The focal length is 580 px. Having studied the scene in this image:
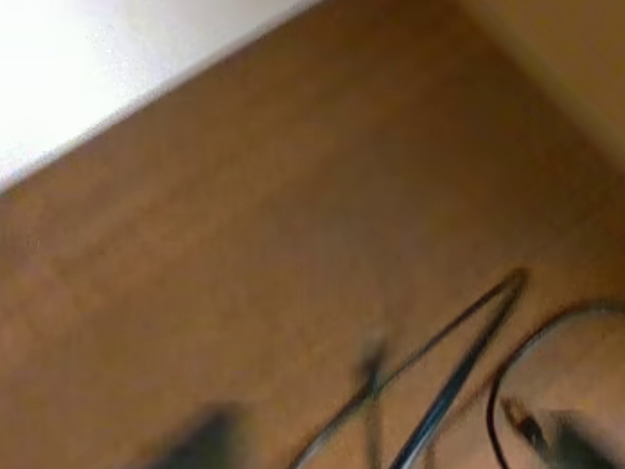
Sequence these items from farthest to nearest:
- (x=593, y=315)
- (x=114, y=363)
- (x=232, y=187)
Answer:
(x=232, y=187)
(x=114, y=363)
(x=593, y=315)

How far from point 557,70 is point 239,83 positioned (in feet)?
0.973

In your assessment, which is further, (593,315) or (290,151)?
(290,151)

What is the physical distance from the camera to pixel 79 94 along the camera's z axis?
0.518 meters

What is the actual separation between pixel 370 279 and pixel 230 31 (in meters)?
0.268

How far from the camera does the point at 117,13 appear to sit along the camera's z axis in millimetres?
470

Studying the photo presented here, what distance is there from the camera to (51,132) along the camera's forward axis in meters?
0.535

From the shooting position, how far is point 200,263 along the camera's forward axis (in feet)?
1.659

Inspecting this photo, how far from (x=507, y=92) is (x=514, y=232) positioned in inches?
5.47

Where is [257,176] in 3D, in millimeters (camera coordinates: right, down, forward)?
(-46, -51, 525)

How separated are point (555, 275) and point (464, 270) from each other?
0.254ft

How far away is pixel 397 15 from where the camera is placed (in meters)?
0.566

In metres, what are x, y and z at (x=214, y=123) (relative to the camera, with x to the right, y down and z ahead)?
(-0.087, -0.101, 0.547)

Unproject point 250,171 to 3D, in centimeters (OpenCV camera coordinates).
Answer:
(-5.3, -5.6, 52.8)

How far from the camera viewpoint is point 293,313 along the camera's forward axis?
0.483 meters

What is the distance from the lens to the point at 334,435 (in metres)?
0.449

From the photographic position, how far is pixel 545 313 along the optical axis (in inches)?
18.08

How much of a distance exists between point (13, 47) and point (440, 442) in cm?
42.6

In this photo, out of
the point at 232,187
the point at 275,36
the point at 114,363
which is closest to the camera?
the point at 114,363

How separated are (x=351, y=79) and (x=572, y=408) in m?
0.346

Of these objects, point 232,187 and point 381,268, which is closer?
point 381,268

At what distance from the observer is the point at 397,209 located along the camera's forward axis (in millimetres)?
502

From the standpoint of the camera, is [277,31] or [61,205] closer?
[61,205]
